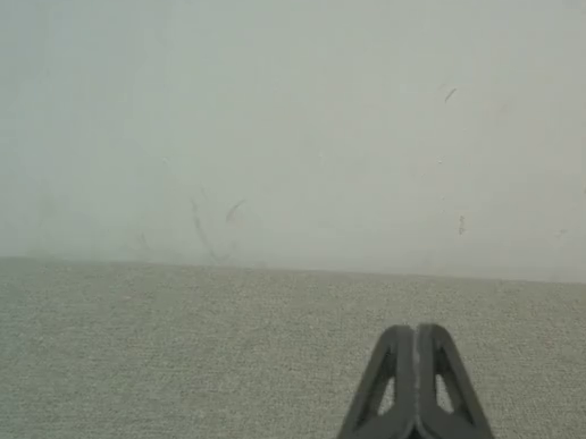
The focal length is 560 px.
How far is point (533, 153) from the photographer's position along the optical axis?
1.679ft

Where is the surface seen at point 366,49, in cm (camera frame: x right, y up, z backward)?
(6.3, 14.8, -49.6)

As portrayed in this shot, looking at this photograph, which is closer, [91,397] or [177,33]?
[91,397]

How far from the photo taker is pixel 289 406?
0.947 ft

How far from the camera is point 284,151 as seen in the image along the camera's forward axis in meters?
0.553

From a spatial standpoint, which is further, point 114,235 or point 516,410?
point 114,235

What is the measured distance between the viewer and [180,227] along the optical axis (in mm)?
608

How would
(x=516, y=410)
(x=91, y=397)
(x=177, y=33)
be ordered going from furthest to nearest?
(x=177, y=33) → (x=91, y=397) → (x=516, y=410)

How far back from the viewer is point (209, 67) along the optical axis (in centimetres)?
52.8

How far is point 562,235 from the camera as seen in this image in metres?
0.544

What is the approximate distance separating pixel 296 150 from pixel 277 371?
0.277 metres

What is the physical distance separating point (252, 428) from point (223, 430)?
1.4 cm

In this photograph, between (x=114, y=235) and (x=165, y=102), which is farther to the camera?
(x=114, y=235)

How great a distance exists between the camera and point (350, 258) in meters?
0.593

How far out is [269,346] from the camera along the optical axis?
343 mm

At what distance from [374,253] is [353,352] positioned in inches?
10.42

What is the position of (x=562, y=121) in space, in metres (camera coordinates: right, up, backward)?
(0.250, 0.094, -0.493)

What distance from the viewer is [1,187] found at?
2.023 feet

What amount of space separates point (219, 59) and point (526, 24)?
0.880 feet

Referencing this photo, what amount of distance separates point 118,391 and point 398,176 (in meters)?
0.327

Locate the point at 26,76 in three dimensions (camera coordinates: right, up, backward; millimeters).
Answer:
(-227, 124, -560)

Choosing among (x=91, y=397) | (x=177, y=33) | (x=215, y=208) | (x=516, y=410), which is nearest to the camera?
(x=516, y=410)

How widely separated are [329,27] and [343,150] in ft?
0.361
